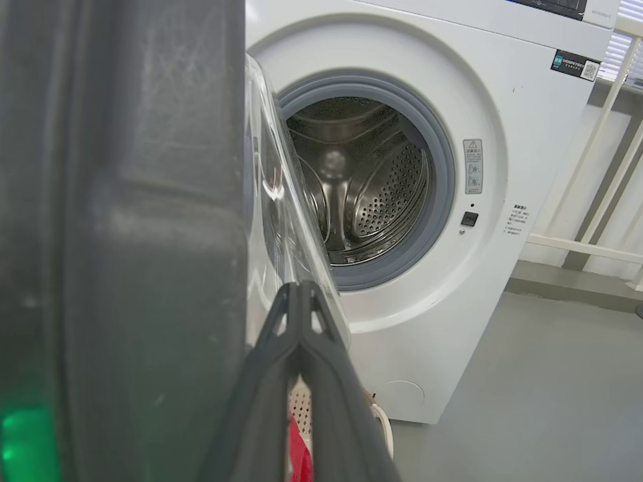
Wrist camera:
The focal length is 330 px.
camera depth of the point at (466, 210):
0.50 m
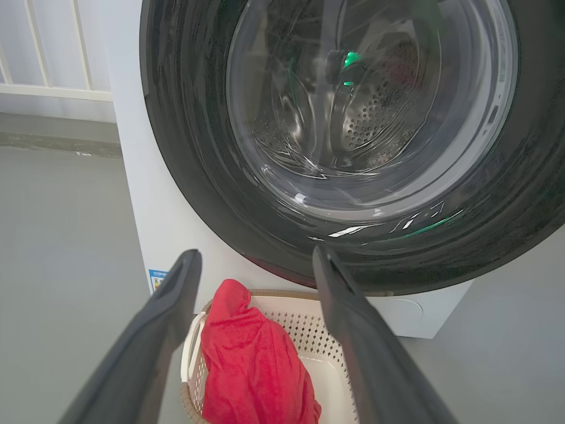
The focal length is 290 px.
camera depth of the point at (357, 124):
0.39 m
